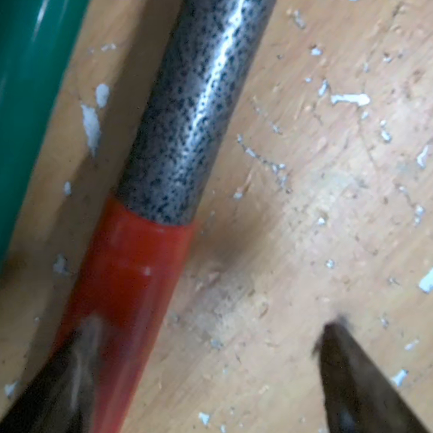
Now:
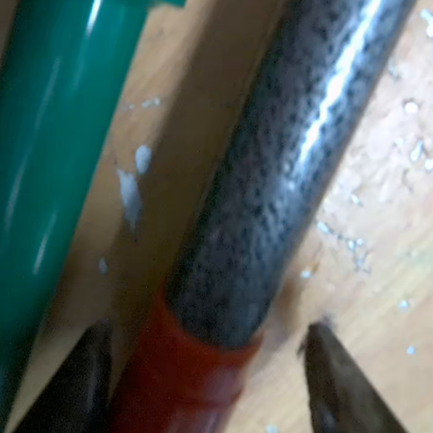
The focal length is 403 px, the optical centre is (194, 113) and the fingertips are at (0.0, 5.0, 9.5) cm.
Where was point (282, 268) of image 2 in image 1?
[207, 165]
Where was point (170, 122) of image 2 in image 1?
[125, 64]
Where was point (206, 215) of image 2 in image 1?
[145, 115]
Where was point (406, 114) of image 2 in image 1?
[312, 57]
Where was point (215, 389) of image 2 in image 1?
[153, 258]
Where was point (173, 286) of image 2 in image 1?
[120, 178]
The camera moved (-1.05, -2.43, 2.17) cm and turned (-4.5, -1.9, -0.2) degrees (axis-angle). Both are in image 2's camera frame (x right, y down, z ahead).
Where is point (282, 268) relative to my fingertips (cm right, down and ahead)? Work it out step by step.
Match in image 1: (207, 165)
Lens distortion: small
Without the rotation = (207, 165) rotated by (4.5, 1.9, 0.2) degrees = (220, 133)
Disparity in y = 133 − 268 = -135 px
Pixels from centre = 133 − 113 = 20 px
Depth = (focal length × move down − pixels from centre × move ahead) / disparity = (403 × (-2.43) − 20 × 2.17) / (-135) = (-979.29 − 43.4) / (-135) = -1022.69 / (-135) = 7.6 cm
Right of the camera ≈ 1.6 cm
Down from the camera ≈ 2.7 cm
From the fingertips = (right, down, depth) − fingertips = (1.6, 2.7, 7.6) − (0.0, 5.0, 9.5) = (1.6, -2.3, -1.9) cm
Is that point where the fingertips would close? no
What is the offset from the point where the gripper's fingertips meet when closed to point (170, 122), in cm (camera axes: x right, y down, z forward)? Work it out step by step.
Match in image 1: (125, 64)
Lens distortion: small
Without the rotation = (125, 64) rotated by (4.5, 1.9, 0.2) degrees = (138, 32)
Disparity in y = 32 − 122 = -90 px
Pixels from centre = 32 − 113 = -81 px
Depth = (focal length × move down − pixels from centre × move ahead) / disparity = (403 × (-2.43) − (-81) × 2.17) / (-90) = (-979.29 − (-175.77)) / (-90) = -803.52 / (-90) = 8.9 cm
Right of the camera = (x − centre x) × depth / focal length = (170 − 194) × 8.9 / 403 = -0.5 cm
Down from the camera = (y − centre y) × depth / focal length = (122 − 113) × 8.9 / 403 = 0.2 cm
From the fingertips = (right, down, depth) − fingertips = (-0.5, 0.2, 8.9) − (0.0, 5.0, 9.5) = (-0.5, -4.8, -0.6) cm
Is that point where the fingertips would close? no
